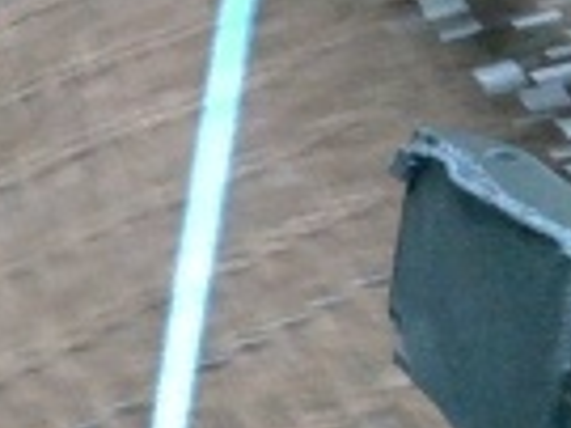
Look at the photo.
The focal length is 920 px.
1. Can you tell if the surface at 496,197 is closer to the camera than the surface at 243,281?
yes
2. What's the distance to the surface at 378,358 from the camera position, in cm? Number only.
23.6
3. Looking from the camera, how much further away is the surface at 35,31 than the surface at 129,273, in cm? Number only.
3.6
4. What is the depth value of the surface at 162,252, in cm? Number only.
24.2
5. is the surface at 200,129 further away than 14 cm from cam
yes
